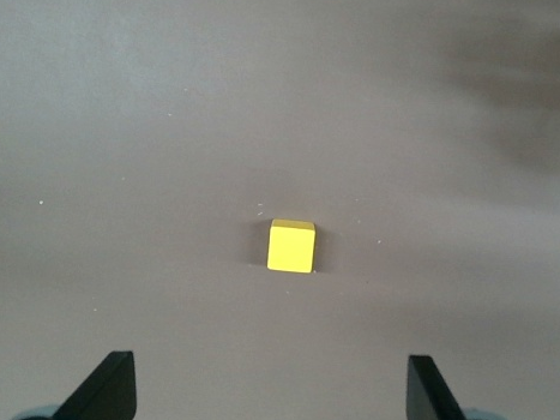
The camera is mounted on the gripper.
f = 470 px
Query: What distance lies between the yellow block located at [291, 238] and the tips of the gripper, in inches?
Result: ~13.9 inches
